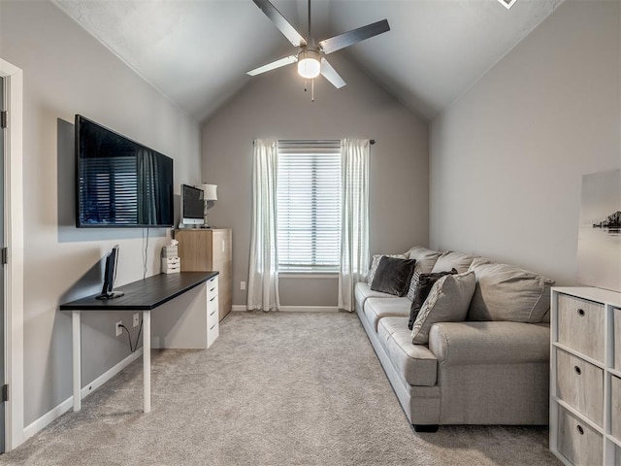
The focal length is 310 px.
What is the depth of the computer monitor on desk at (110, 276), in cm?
221.1
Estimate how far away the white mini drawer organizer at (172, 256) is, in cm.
338.7
